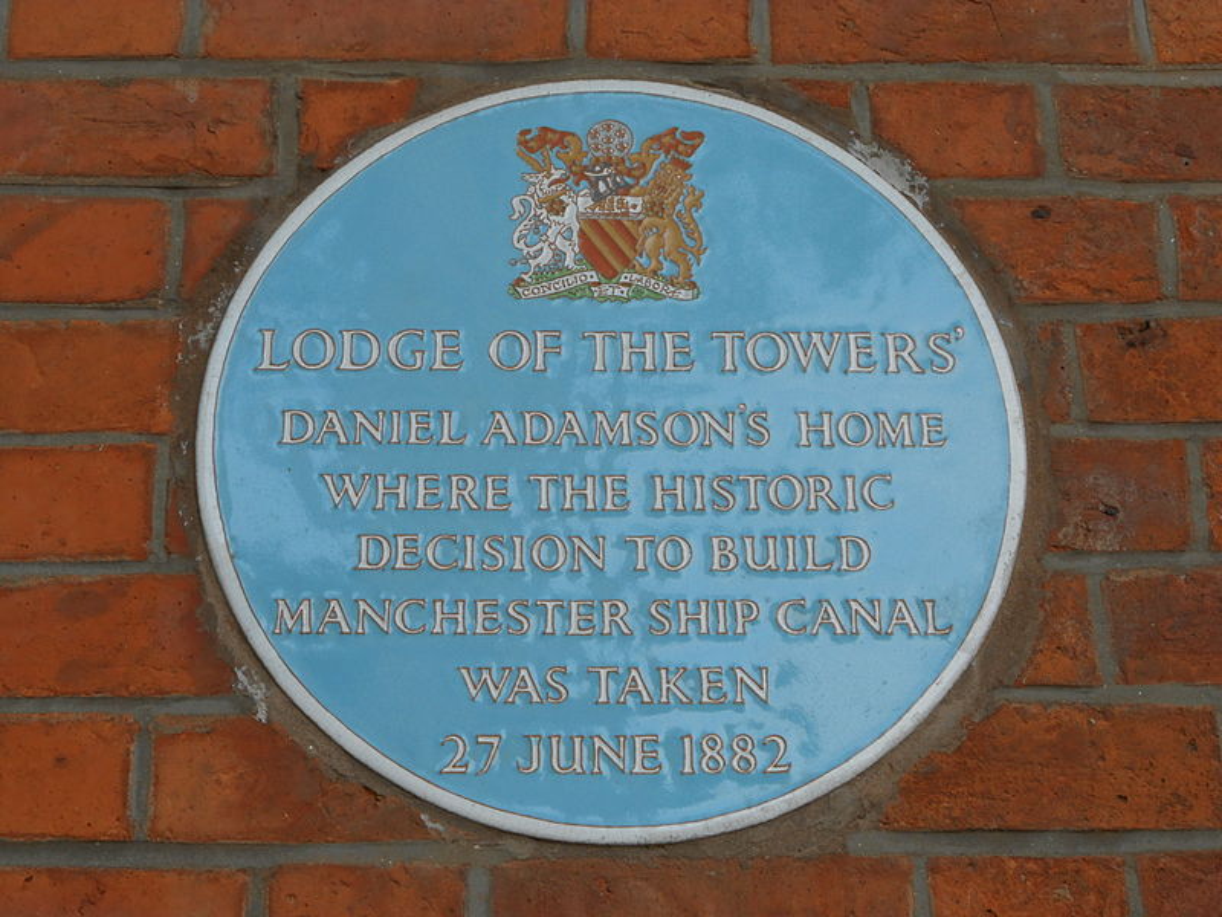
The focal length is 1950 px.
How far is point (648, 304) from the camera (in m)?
1.206
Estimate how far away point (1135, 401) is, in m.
1.206
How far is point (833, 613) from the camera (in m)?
1.161
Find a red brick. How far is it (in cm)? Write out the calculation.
Pixel: (260, 790)
Edge pixels: (156, 766), (428, 833)
Size in pixels = sqrt((428 - 156)**2 + (833 - 766)**2) = 280 px
Actual size ~ 16.5 cm
Distance = focal length * actual size / size in pixels = 1950 * 16.5 / 280 = 114.9 cm
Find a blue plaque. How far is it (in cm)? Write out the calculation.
Pixel: (614, 460)
Edge pixels: (199, 424), (1018, 503)
Size in pixels = sqrt((1018 - 199)**2 + (503 - 424)**2) = 823 px
Actual size ~ 49.9 cm
Distance = focal length * actual size / size in pixels = 1950 * 49.9 / 823 = 118.2 cm
